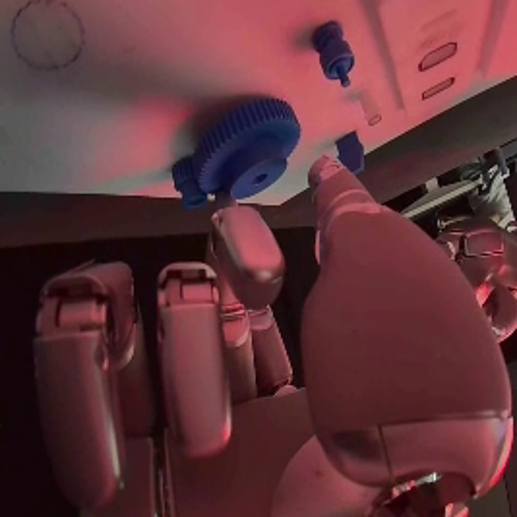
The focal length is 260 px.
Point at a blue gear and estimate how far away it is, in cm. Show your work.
Location: (244, 153)
Endpoints: (202, 191), (291, 111)
Size in the image = sqrt((291 - 202)^2 + (191 - 111)^2) = 120 px
True size ≈ 6.1 cm
Depth = focal length * true size / size in the image = 260 * 6.1 / 120 = 13.2 cm
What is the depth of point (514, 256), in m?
0.222
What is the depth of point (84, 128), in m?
0.086
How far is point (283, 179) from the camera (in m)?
0.238
